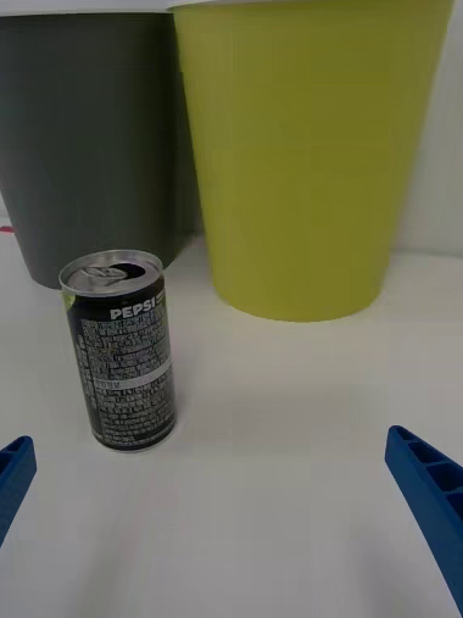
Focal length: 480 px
Prompt: Check whether the distance from the camera to the light green bin at (x=305, y=149) is below 20 cm. Answer yes or no.
Response: No.

Prompt: Check whether the distance from the camera to the gray bin at (x=79, y=142) is below 20 cm. Answer yes or no.
Response: No.

Prompt: Check whether the distance from the camera to the surface at (x=452, y=304) is below 20 cm. Answer yes or no.
Response: No.

Prompt: Check whether the distance from the camera to the surface at (x=339, y=4) is below 15 cm. Answer yes or no.
Response: No.

Prompt: Check whether the distance from the camera to the surface at (x=215, y=189) is below 30 cm. Answer yes or no.
Response: No.

Prompt: Check whether the distance from the camera to the surface at (x=184, y=444) is below 45 cm. Answer yes or no.
Response: Yes.

Prompt: How far back from the lens is the surface at (x=90, y=21)? Reply in plain English.
Response: Roughly 32.7 cm.

